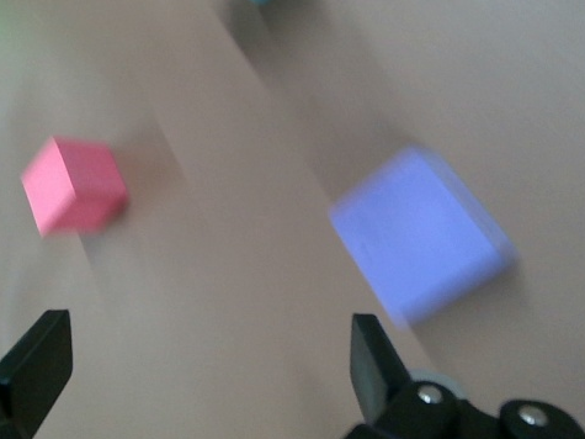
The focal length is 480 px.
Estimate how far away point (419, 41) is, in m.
0.302
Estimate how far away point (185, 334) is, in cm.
38.5
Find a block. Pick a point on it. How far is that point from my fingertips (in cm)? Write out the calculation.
Where the fingertips would meet: pixel (215, 323), depth ≈ 16.4 cm
Block: pixel (75, 190), depth ≈ 38.8 cm
Forward = object depth - fingertip depth = 38.8 - 16.4 = 22.4 cm
Right of the fingertips ≈ -12.9 cm
Down from the fingertips ≈ -2.7 cm
Straight-line distance = √(forward² + right² + down²) = √(22.4² + (-12.9)² + (-2.7)²) = 26.0 cm
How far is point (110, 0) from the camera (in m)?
0.484
